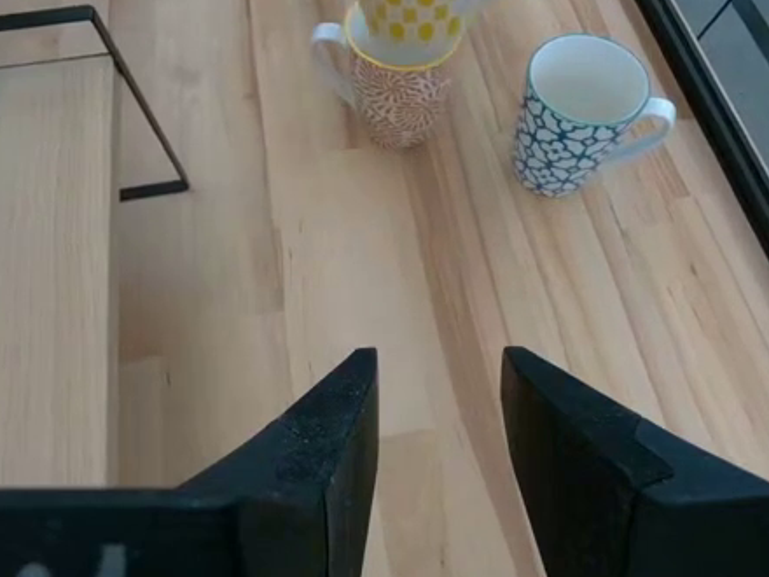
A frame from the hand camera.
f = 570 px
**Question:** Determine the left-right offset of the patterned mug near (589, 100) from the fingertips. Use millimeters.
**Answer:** 133 mm to the right

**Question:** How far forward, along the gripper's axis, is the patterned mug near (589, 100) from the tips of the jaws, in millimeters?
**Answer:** around 341 mm

